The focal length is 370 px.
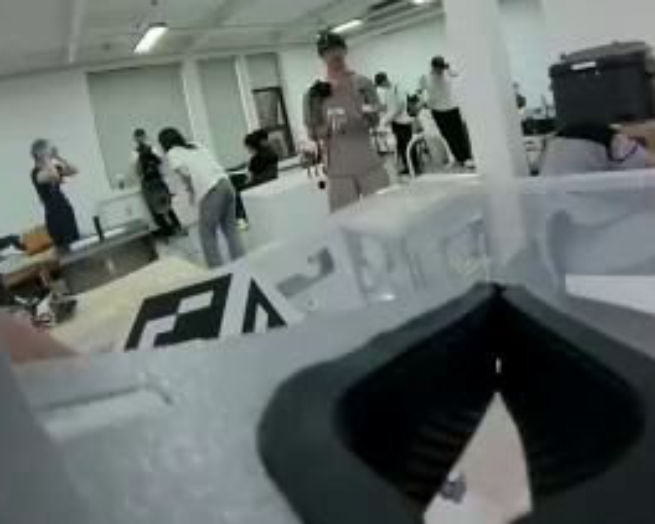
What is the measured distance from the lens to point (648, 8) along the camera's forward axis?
4.272 ft

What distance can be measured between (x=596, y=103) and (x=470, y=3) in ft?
2.79

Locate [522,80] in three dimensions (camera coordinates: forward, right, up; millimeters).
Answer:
(4006, 2409, 2239)

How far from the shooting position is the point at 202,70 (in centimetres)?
517.3

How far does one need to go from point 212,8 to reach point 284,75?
125.1 centimetres

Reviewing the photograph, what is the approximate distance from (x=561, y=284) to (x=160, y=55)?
19.720 ft

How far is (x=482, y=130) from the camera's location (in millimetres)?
1785

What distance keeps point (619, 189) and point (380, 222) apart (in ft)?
0.86

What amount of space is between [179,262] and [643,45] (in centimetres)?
276.4

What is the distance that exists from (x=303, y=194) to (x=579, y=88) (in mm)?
3394

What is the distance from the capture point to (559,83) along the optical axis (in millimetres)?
1479

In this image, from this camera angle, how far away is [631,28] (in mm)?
1449

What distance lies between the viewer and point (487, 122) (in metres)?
1.74

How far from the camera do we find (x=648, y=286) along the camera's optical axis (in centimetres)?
27.7

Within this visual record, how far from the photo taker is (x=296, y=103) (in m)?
4.98

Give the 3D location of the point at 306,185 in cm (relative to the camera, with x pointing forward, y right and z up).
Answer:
(444.2, -25.8, 83.9)

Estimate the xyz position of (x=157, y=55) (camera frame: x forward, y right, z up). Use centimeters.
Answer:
(500.3, -256.7, 255.1)

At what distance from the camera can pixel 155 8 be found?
149.72 inches
